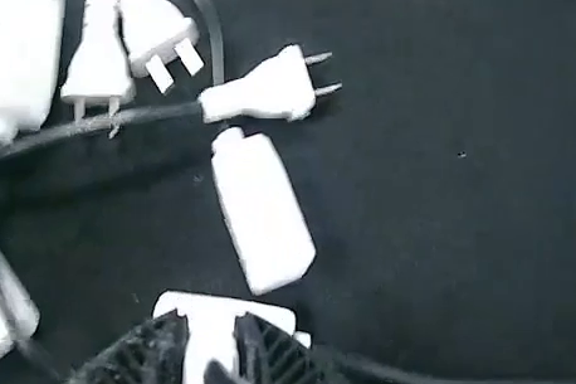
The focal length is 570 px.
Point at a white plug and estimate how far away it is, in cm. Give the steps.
Pixel: (157, 35)
Edges: (124, 33), (183, 17)
Apparent span = sqrt((183 - 124)^2 + (33 - 17)^2) = 61 px
Physical span ≈ 2.3 cm
Depth = focal length * physical span / apparent span = 570 * 2.3 / 61 = 21.5 cm
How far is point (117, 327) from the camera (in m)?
0.209
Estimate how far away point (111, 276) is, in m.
0.211
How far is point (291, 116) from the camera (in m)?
0.217
